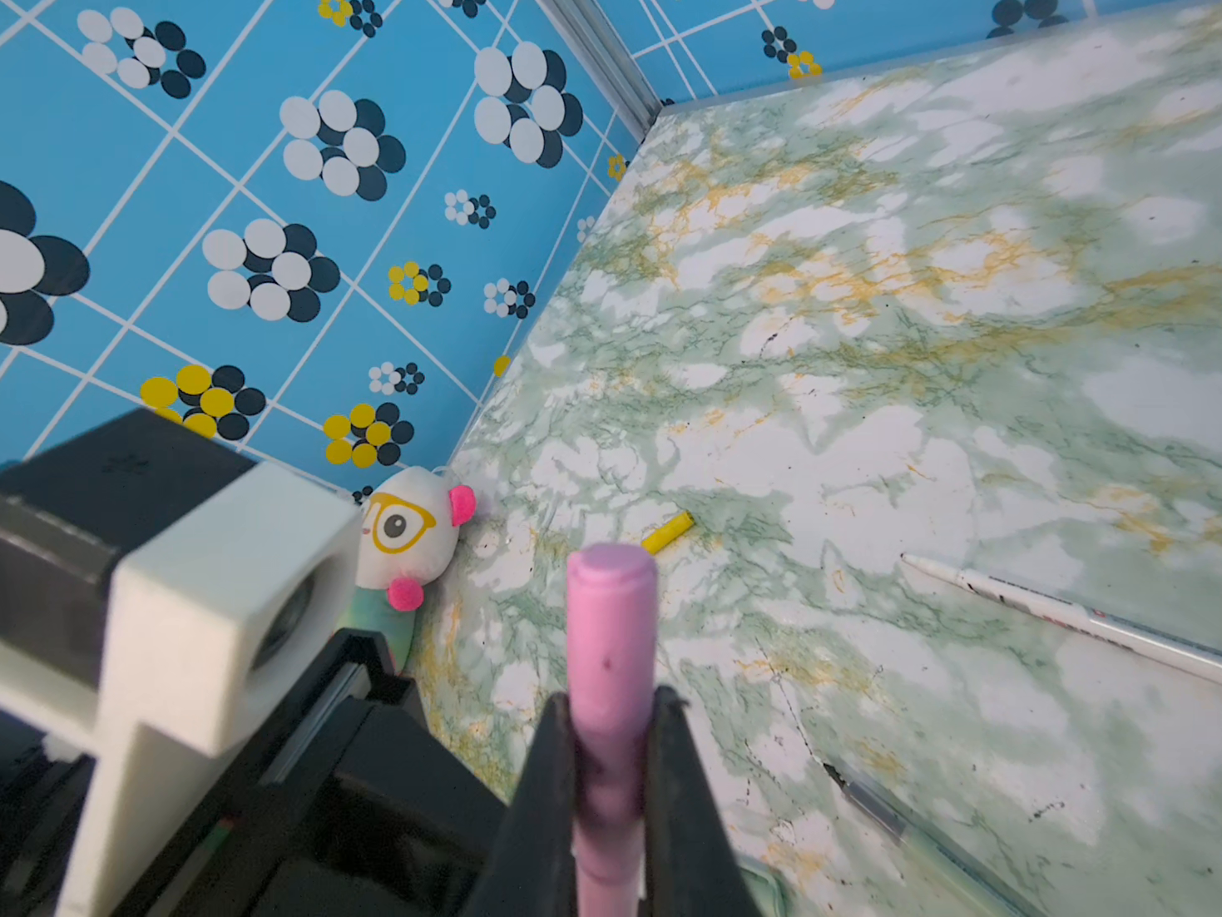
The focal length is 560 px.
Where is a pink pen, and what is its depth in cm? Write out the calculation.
Pixel: (612, 578)
Edge pixels: (575, 730), (646, 730)
Span in pixels = 646 − 575 = 71 px
Real span ≈ 1.0 cm
Depth = focal length × real span ÷ span in pixels = 560 × 1.0 ÷ 71 = 7.9 cm
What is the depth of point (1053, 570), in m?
0.254
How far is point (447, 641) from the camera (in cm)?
49.3
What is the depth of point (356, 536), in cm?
10.0
